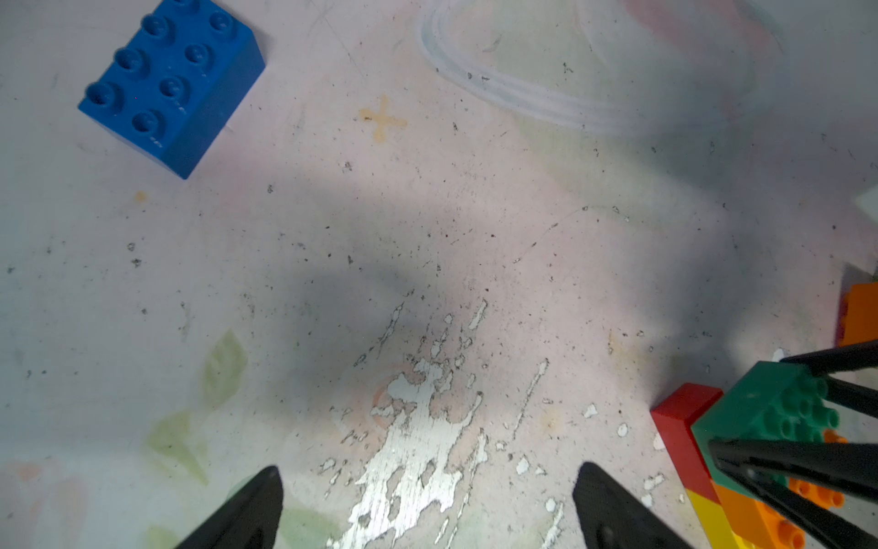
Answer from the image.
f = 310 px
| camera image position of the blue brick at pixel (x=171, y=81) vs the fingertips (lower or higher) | Higher. |
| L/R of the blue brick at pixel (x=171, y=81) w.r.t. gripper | Left. |
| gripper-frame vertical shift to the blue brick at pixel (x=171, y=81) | 4.1 inches up. |
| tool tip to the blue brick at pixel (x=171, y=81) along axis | 3.2 inches. |
